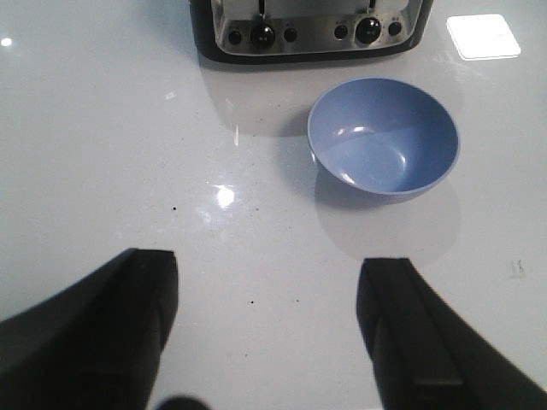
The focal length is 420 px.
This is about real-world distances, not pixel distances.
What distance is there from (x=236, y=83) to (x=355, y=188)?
0.697ft

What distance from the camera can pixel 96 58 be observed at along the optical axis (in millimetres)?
502

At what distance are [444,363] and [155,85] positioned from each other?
46.0 centimetres

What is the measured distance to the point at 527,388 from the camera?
0.068 metres

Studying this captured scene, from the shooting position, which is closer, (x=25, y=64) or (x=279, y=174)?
(x=279, y=174)

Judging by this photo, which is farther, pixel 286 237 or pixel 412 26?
pixel 412 26

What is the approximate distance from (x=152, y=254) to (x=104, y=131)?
0.373 metres

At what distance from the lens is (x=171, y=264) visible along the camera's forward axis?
107mm

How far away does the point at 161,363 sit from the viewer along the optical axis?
32.4 cm

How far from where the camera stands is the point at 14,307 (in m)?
0.346

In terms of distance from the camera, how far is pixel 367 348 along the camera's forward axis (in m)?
0.101

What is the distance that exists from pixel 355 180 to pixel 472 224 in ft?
0.368

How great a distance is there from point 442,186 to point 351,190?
0.111 m

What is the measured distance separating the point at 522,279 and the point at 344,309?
155 mm

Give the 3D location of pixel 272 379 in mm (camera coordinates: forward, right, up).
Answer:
(318, -1, -146)

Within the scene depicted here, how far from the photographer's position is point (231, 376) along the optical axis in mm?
320

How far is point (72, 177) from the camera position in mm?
413

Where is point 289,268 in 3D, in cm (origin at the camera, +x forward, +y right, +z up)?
(36.4, 1.3, -7.2)

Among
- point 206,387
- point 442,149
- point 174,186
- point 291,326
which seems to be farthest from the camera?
point 174,186

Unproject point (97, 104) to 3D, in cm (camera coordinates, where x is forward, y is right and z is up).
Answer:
(46.4, -19.5, 8.9)

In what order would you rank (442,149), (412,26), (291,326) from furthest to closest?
(412,26) > (442,149) > (291,326)

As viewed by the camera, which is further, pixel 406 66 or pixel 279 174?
pixel 406 66

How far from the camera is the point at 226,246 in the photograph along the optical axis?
1.229 ft
